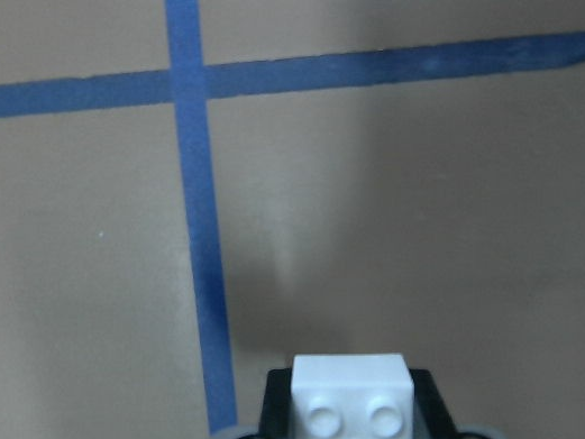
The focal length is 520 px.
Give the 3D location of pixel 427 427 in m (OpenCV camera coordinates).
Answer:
(0.032, 0.050, 0.125)

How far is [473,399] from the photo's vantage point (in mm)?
169

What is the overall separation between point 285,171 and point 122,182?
0.172 feet

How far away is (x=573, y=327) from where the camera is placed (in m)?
0.162

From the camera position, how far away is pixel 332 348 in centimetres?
17.0

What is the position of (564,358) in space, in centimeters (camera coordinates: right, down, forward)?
(8.7, 4.5, 16.4)

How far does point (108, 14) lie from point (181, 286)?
0.088 m

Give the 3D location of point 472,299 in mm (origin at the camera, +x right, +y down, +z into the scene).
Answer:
(57, 25, 164)

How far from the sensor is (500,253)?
6.35 inches

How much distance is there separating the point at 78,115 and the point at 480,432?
145 millimetres

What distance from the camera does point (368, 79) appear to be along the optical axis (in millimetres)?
157

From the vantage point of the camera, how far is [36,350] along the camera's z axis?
0.180m

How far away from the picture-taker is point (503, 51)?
0.152 meters

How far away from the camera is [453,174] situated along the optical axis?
159 mm

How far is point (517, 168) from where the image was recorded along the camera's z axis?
15.7 cm

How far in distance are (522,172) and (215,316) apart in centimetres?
10.8

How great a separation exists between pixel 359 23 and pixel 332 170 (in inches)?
1.77

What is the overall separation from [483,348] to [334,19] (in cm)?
11.3
